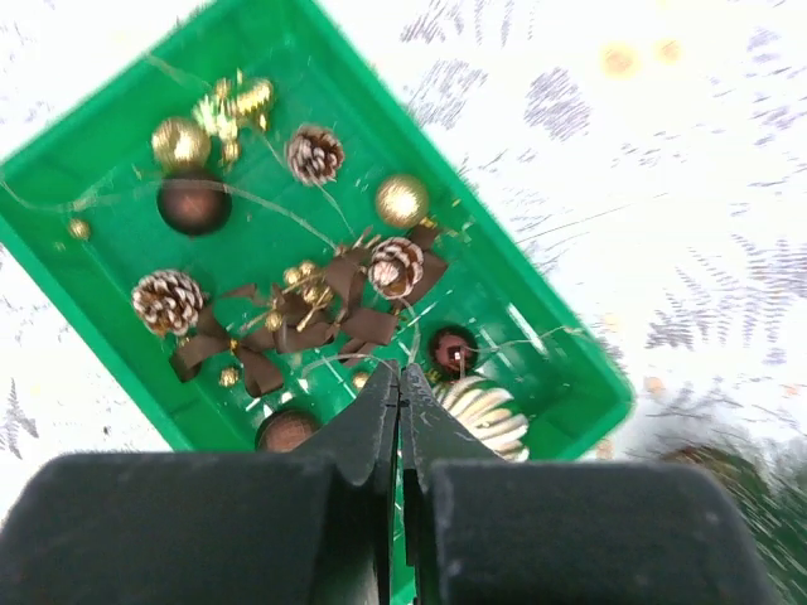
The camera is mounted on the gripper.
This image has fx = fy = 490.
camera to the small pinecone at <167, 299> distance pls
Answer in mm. 319
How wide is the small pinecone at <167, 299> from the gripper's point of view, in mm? 44
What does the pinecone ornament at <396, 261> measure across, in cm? 3.7
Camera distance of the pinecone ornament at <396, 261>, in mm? 336
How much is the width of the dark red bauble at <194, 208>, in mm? 46
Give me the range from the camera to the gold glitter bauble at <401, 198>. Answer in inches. 13.0
